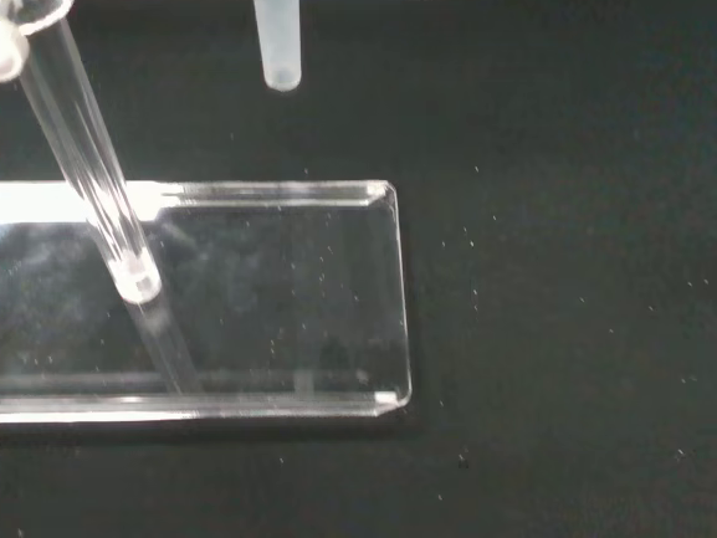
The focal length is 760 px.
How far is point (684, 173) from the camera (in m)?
0.324
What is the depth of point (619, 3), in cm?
38.2
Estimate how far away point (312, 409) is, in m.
0.266
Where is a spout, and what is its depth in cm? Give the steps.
Pixel: (278, 29)
Edge pixels: (255, 17), (298, 15)
Size in the image = √((298 - 255)² + (17 - 15)²) = 43 px
Real size ≈ 1.0 cm
Distance = focal length · real size / size in the image = 760 · 1.0 / 43 = 17.7 cm
